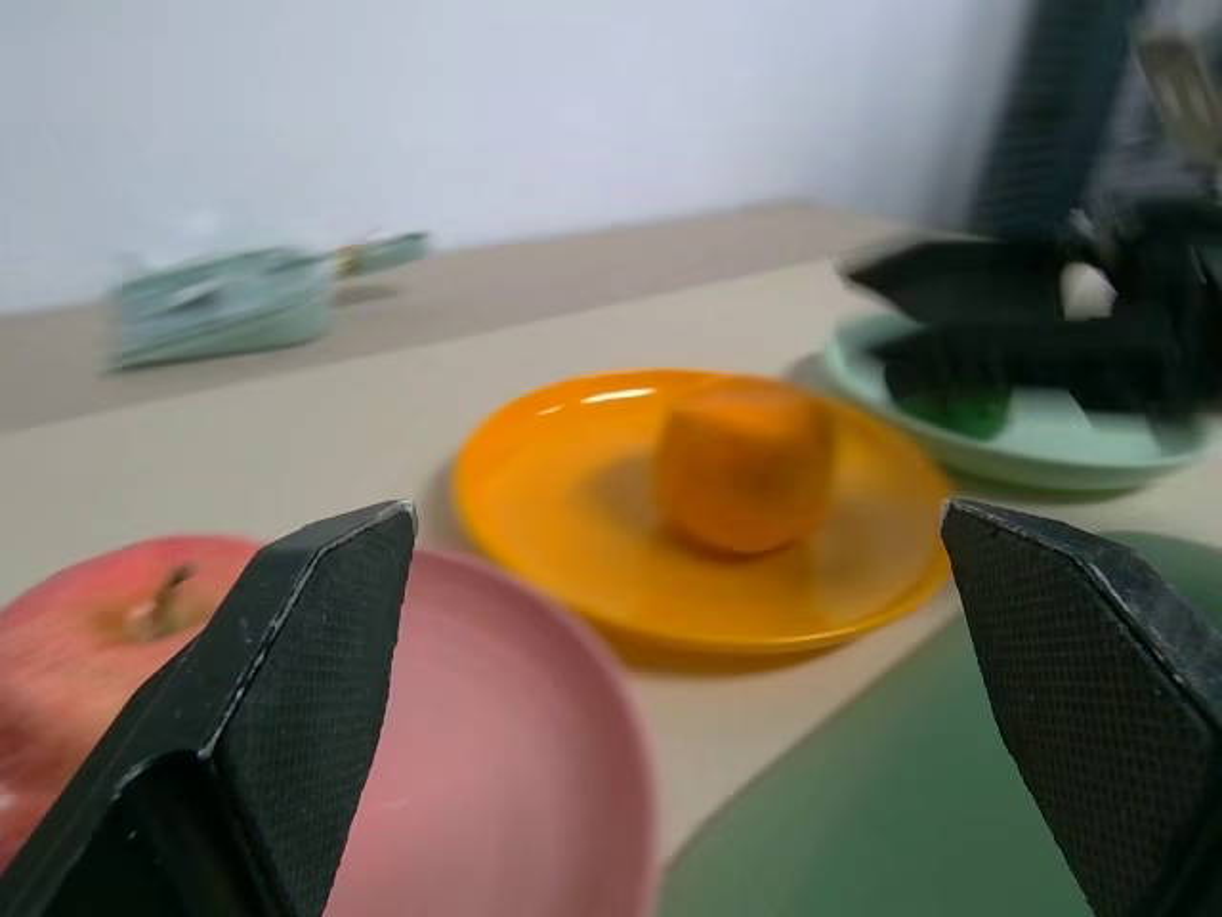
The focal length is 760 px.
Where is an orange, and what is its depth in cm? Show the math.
Pixel: (743, 467)
Opposite edges: (653, 469), (833, 469)
Apparent size = 833 − 653 = 180 px
Physical size ≈ 6.6 cm
Distance from the camera = focal length × physical size ÷ apparent size = 760 × 6.6 ÷ 180 = 27.9 cm
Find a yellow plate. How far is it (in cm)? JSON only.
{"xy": [573, 514], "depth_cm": 30.3}
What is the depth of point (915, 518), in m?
0.300
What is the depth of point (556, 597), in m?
0.243
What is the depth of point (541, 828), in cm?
18.0
